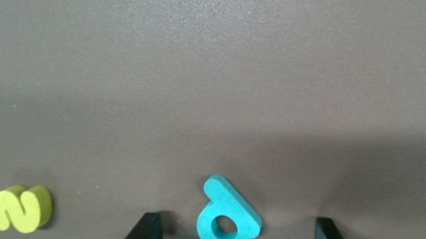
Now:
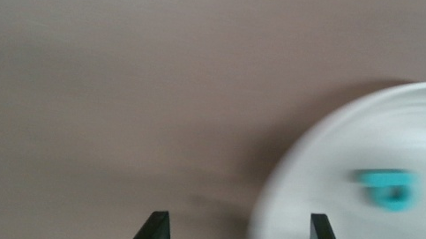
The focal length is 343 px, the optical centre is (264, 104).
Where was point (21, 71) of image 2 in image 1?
[410, 52]
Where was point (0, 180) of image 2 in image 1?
[386, 208]
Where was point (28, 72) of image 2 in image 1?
[420, 52]
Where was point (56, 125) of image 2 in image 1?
out of view
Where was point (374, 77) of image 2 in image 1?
out of view
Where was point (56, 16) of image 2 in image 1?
out of view
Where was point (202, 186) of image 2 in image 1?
out of view
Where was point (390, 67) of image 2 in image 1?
out of view
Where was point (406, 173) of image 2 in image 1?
out of view
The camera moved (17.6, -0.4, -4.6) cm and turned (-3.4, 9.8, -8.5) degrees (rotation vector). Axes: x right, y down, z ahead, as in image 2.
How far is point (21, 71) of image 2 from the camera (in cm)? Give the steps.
Match in image 1: (410, 52)
Lens distortion: small
With the camera's turn undone = (410, 52) rotated by (3.4, -9.8, 8.5) degrees = (353, 52)
Parallax in x = 353 - 21 = 332 px
Pixels from centre = 353 - 264 = 89 px
Depth = (focal length * move right - pixels from centre * move ahead) / parallax = (343 * 17.6 - 89 * (-4.6)) / 332 = (6036.8 - (-409.4)) / 332 = 6446.2 / 332 = 19.4 cm
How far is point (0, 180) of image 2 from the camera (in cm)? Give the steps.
Match in image 1: (386, 208)
Lens distortion: small
With the camera's turn undone = (386, 208) rotated by (3.4, -9.8, 8.5) degrees = (308, 194)
Parallax in x = 308 - 0 = 308 px
Pixels from centre = 308 - 264 = 44 px
Depth = (focal length * move right - pixels from centre * move ahead) / parallax = (343 * 17.6 - 44 * (-4.6)) / 308 = (6036.8 - (-202.4)) / 308 = 6239.2 / 308 = 20.3 cm
